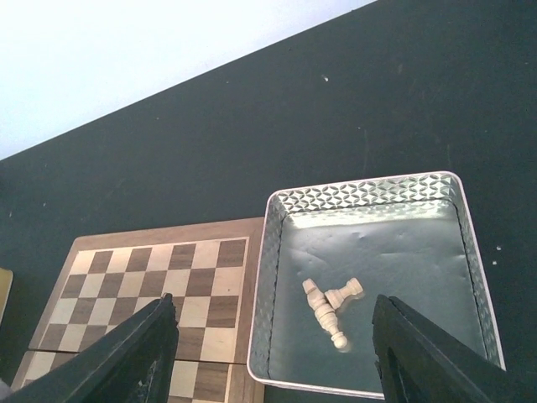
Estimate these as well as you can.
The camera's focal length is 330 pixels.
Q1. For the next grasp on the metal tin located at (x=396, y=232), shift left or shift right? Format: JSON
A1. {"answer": "right"}

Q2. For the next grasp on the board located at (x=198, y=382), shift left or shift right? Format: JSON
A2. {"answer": "left"}

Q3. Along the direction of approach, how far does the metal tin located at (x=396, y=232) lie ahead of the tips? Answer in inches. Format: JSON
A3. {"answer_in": 7.6}

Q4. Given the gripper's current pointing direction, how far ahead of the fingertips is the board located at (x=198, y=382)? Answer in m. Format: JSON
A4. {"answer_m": 0.112}

